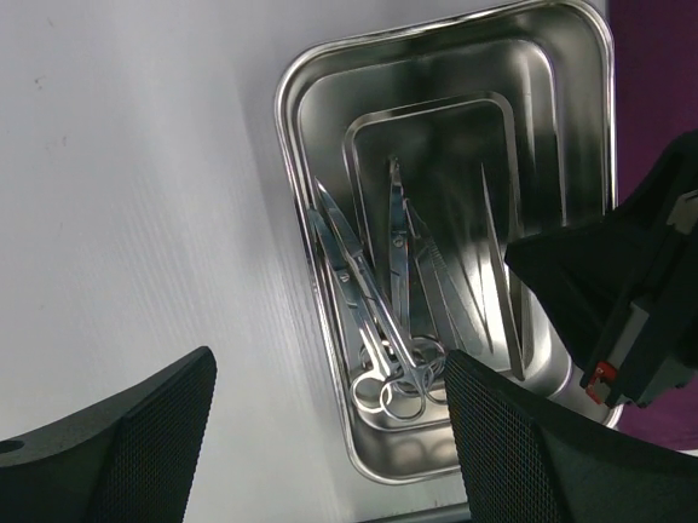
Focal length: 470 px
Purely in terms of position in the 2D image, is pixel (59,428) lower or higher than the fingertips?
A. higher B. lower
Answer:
B.
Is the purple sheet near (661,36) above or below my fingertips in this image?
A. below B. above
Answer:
B.
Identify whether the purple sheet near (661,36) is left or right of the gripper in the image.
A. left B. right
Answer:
B.
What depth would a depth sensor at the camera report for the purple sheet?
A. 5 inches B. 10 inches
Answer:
B.
